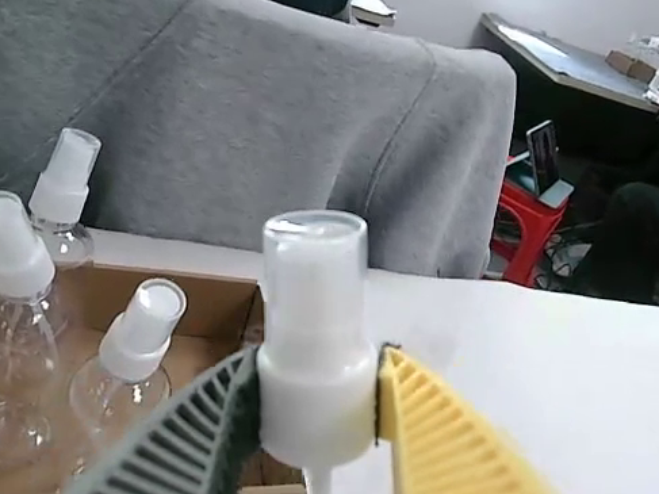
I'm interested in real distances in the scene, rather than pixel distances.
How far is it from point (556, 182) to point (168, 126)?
67.52 inches

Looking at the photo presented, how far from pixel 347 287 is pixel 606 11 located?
106.55 inches

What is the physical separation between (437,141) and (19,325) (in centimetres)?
36.2

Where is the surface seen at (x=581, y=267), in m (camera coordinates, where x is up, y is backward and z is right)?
(-0.067, -2.027, 0.830)

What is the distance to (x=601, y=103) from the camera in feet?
7.175

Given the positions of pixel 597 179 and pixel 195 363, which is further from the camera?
pixel 597 179

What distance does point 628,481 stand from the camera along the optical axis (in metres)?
0.426

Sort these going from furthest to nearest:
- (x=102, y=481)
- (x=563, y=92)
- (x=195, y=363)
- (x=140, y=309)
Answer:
(x=563, y=92) > (x=195, y=363) > (x=140, y=309) > (x=102, y=481)

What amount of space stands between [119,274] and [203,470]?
0.293 meters

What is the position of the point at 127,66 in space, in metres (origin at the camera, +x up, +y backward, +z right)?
(0.127, -0.429, -0.142)

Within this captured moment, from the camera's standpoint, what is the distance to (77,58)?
1.398 feet

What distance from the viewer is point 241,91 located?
435mm

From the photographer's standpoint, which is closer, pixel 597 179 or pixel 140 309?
pixel 140 309

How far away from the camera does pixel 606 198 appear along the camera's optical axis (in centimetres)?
221.5

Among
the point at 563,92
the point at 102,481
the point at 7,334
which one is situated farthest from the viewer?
the point at 563,92

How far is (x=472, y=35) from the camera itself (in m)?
2.359

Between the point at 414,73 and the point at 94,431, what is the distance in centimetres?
34.3

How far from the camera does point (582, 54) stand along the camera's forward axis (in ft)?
7.859

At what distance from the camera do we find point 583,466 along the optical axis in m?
0.424

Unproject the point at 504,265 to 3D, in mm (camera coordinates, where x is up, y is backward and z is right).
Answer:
(-60, -1934, 551)

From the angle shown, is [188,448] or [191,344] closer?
[188,448]

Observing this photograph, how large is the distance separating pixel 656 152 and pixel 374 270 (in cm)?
193.1

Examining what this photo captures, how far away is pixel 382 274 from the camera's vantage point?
1.776 feet
